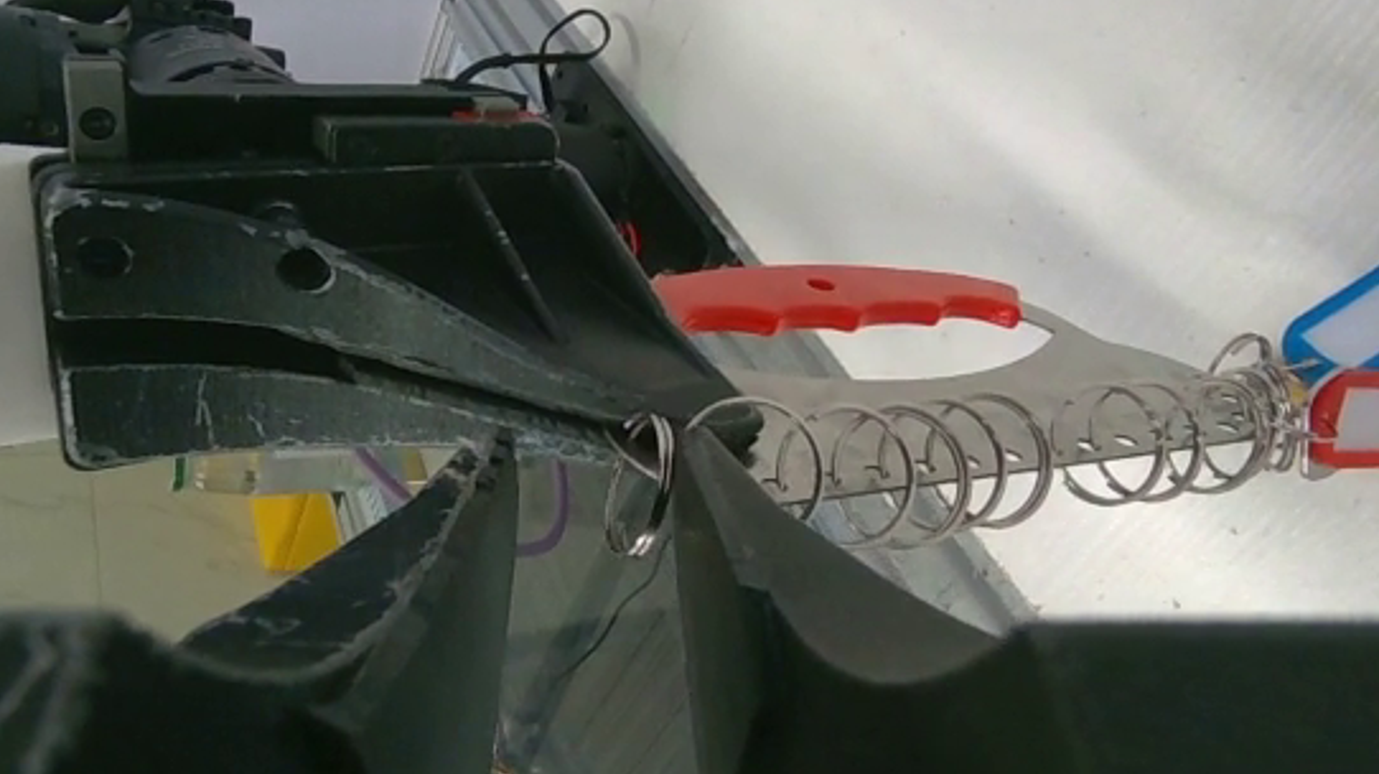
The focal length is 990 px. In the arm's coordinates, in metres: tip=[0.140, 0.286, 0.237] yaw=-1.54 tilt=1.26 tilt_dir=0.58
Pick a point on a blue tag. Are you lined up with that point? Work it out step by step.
Blue tag: pixel (1359, 327)
Going straight down, the gripper lands at: (1289, 418)
Error right in the image ≈ 0.017 m
Error up in the image ≈ 0.024 m
Image right, in the arm's axes = (cos(yaw), sin(yaw)) = (cos(-1.54), sin(-1.54)) = (0.031, -1.000)
Image up, in the arm's axes = (-sin(yaw), cos(yaw)) = (1.000, 0.031)
Move = error right × image right + error up × image up = 0.017 × (0.031, -1.000) + 0.024 × (1.000, 0.031) = (0.025, -0.016) m
Target = tip + move = (0.140, 0.286) + (0.025, -0.016) = (0.165, 0.270) m
Distance to move = √(0.025² + (-0.016)²) = 0.030 m
Lined up (within 0.02 m)? 0.030 ≥ 0.02, so no
